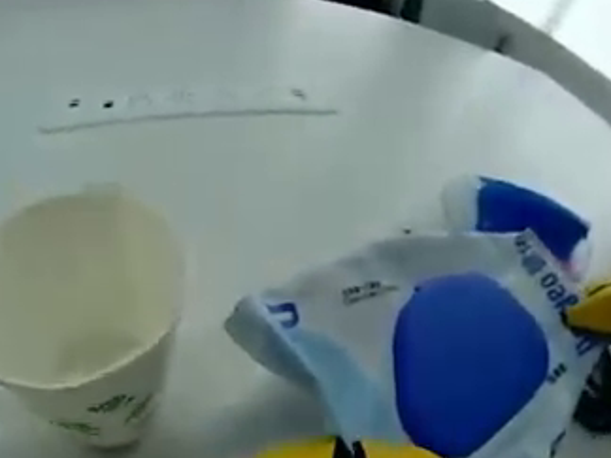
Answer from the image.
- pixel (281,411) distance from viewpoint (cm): 17
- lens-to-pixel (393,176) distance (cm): 33
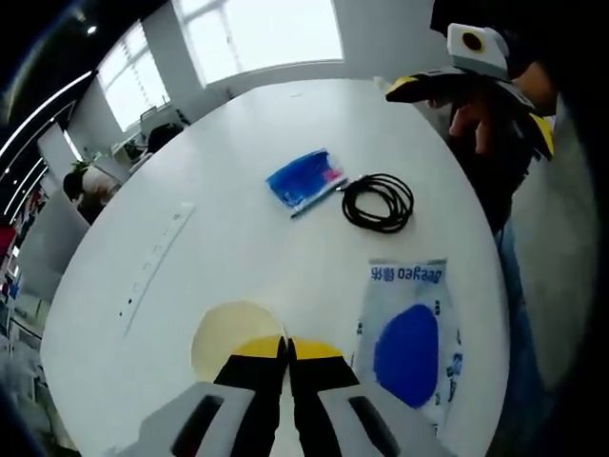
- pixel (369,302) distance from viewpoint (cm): 21
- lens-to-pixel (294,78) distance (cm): 171
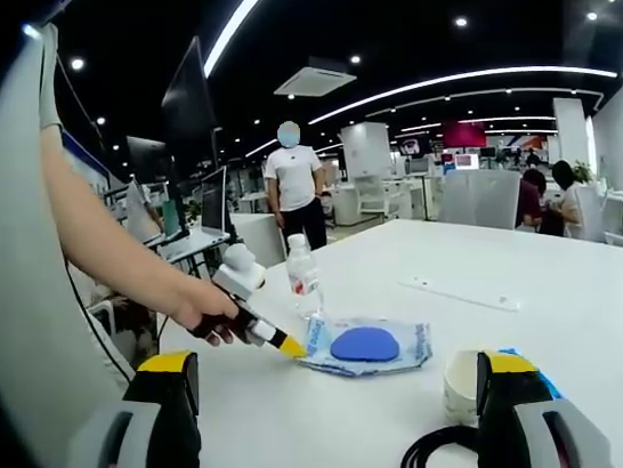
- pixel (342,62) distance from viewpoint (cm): 269
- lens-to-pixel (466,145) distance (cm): 259
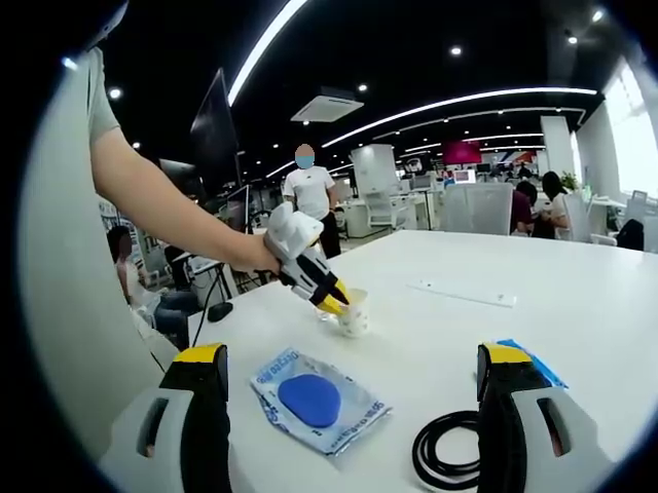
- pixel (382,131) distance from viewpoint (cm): 495
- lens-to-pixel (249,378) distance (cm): 32
